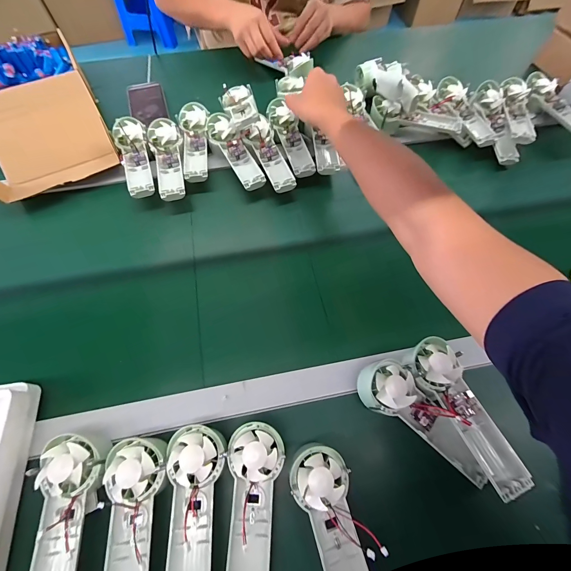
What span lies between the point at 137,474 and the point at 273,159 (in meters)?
0.51

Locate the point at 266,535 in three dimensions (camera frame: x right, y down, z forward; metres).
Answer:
(-0.020, 0.261, 0.297)

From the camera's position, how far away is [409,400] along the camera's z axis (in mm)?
330

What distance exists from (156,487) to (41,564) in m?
0.12

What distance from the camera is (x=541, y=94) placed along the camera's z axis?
1.903 ft

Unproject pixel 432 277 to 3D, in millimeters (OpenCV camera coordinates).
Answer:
(148, -9, 288)

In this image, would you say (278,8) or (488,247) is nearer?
(488,247)

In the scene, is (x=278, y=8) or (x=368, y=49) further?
(x=368, y=49)

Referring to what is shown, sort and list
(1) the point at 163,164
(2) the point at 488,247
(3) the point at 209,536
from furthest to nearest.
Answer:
1. (1) the point at 163,164
2. (3) the point at 209,536
3. (2) the point at 488,247

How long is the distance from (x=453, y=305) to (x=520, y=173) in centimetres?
61.2

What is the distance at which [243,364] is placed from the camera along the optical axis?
534mm

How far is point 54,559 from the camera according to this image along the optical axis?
0.29 meters

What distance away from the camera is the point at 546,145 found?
1.901 feet

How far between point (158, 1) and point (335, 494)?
103.4 cm

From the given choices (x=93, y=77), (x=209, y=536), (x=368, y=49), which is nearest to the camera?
(x=209, y=536)

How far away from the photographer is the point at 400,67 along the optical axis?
1.898ft

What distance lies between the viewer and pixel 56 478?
0.30 metres

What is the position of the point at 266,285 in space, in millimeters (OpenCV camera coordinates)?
(-37, 0, 556)

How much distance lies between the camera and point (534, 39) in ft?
4.25

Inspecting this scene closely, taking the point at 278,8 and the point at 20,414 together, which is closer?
the point at 20,414

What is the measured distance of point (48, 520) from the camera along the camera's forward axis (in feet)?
0.97

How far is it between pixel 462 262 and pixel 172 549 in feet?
1.31

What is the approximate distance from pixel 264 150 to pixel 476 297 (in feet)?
1.42
